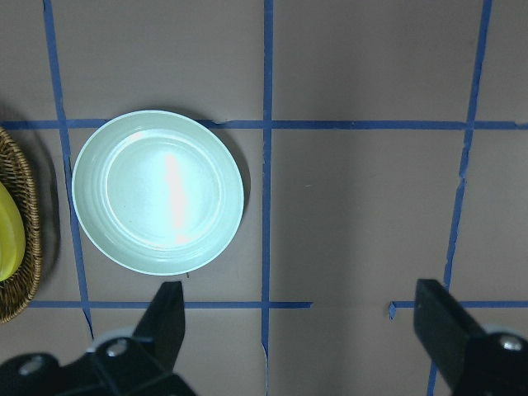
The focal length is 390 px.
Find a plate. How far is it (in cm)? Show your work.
Pixel: (158, 191)
Endpoints: (73, 193), (242, 193)
Apparent size = 242 − 73 = 169 px
Physical size ≈ 19.7 cm
Distance = focal length × physical size ÷ apparent size = 390 × 19.7 ÷ 169 = 45.5 cm
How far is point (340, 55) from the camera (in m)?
0.433
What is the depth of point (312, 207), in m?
0.480
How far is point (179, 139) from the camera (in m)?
0.446
